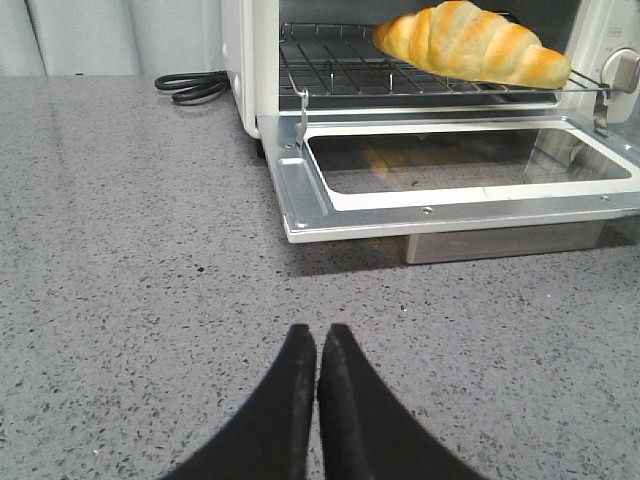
Q1. Find the distance between pixel (250, 291) and the camera. Reply in plain English.
A1. From the lens, pixel (250, 291) is about 275mm away.

Q2. I'm trying to figure out if pixel (183, 420) or pixel (392, 88) is closer to the camera. Which? Reply in plain English.
A2. Of pixel (183, 420) and pixel (392, 88), the one in front from the camera's view is pixel (183, 420).

Q3. I need to know which is nearer the camera, pixel (432, 357) or pixel (439, 212). Reply in plain English.
A3. Of pixel (439, 212) and pixel (432, 357), the one nearer the lens is pixel (432, 357).

Q4. How much farther off is pixel (23, 218) than pixel (363, 379)? Reply in plain English.
A4. Compared with pixel (363, 379), pixel (23, 218) is farther from the lens by 242mm.

Q5. Next, the distance between pixel (439, 212) and pixel (23, 218). Reply in plain English.
A5. The distance of pixel (439, 212) from pixel (23, 218) is about 269mm.

Q6. Work out how far pixel (250, 291) is from pixel (183, 420). Reply in plain English.
A6. The estimated distance from pixel (183, 420) to pixel (250, 291) is 84mm.

